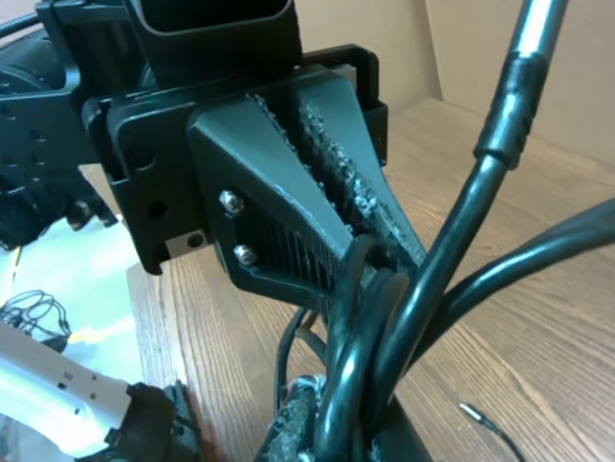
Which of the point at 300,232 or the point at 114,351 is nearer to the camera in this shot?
the point at 300,232

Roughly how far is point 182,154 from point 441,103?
1033 mm

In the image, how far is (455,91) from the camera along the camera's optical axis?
3.323 feet

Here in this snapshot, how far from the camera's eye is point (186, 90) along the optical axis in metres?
0.14

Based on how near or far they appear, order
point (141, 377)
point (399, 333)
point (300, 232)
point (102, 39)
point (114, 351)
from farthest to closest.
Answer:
point (114, 351) > point (141, 377) > point (102, 39) > point (300, 232) > point (399, 333)

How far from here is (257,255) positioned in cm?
15.2

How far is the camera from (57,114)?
21.1 cm

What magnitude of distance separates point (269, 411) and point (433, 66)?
0.86 metres

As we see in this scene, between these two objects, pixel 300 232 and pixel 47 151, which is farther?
pixel 47 151

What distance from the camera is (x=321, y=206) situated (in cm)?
11.7

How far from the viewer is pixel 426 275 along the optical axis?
0.244 feet

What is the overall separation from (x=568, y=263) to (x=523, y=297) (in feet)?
0.28

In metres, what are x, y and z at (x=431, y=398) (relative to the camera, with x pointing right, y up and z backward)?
(0.146, -0.198, -0.530)

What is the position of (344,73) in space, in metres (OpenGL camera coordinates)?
(0.013, 0.056, -0.164)

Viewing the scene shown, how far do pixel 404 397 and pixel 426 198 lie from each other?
15.39 inches

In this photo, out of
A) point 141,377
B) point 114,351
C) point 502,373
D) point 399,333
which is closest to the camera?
point 399,333

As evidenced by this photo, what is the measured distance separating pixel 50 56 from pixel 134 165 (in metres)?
0.13

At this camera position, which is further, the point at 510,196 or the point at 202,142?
the point at 510,196

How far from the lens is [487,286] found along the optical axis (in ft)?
0.25

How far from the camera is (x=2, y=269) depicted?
342.5cm

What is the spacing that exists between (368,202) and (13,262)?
393.4 cm

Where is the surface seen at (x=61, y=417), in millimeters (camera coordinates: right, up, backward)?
(-215, -165, -430)

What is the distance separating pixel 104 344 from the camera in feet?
7.67
